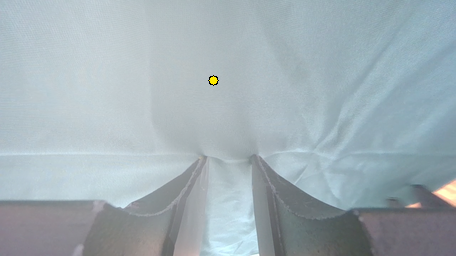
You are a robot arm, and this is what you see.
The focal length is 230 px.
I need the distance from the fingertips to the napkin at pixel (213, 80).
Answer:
around 6 cm
